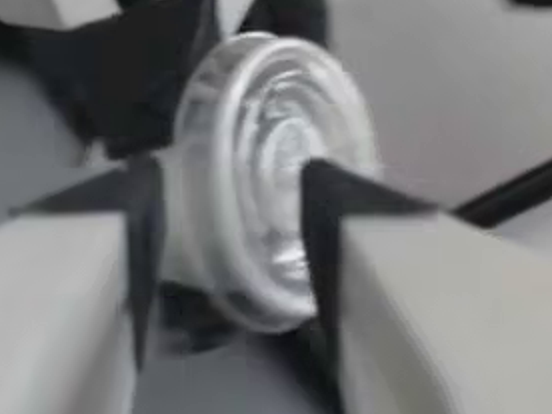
[INFO] distance from camera to point [537, 97]: 84.6 cm
[INFO] distance camera to point [397, 89]: 88.1 cm
[INFO] range to point [473, 1]: 86.0 cm
[INFO] point [549, 59] depth: 84.3 cm
[INFO] point [513, 85] depth: 85.2 cm
